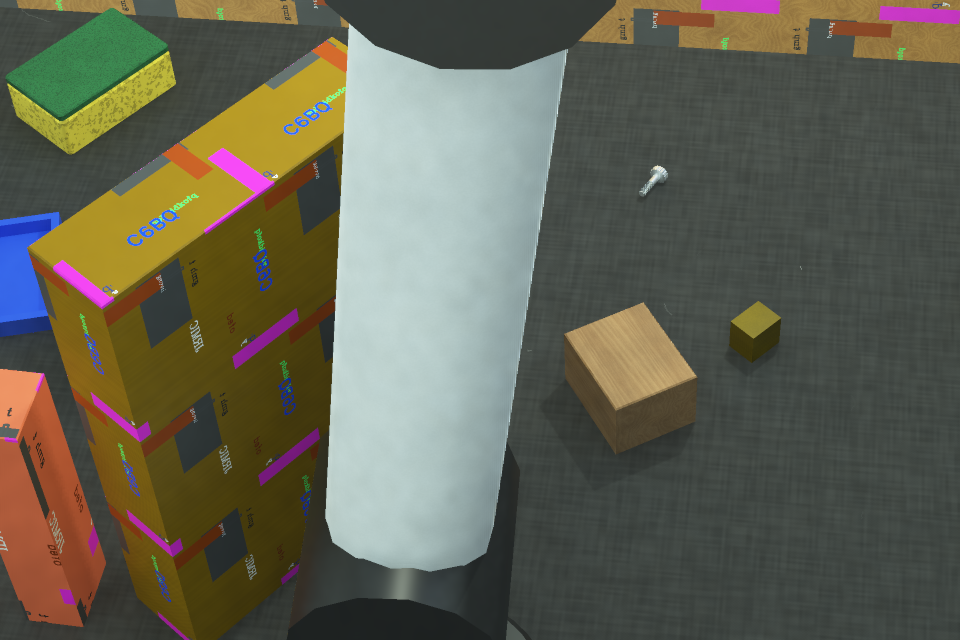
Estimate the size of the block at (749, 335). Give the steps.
Actual size: about 3.5 cm
Opposite edges: (733, 348), (776, 315)
Apparent size = sqrt((776 - 733)^2 + (348 - 315)^2) = 54 px
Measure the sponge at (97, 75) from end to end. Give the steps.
Actual size: about 11.0 cm
Opposite edges: (27, 122), (155, 37)
Apparent size = sqrt((155 - 27)^2 + (122 - 37)^2) = 154 px
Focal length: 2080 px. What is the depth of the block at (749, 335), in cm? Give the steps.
Depth = focal length * actual size / apparent size = 2080 * 3.5 / 54 = 134.8 cm
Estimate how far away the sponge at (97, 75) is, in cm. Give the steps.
Depth = focal length * actual size / apparent size = 2080 * 11.0 / 154 = 148.6 cm
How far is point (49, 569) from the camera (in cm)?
117.4
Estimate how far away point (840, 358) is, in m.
1.321
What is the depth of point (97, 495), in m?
1.280
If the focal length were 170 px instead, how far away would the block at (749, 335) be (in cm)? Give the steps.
Depth = focal length * actual size / apparent size = 170 * 3.5 / 54 = 11.0 cm
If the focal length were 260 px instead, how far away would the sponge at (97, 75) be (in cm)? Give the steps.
Depth = focal length * actual size / apparent size = 260 * 11.0 / 154 = 18.6 cm
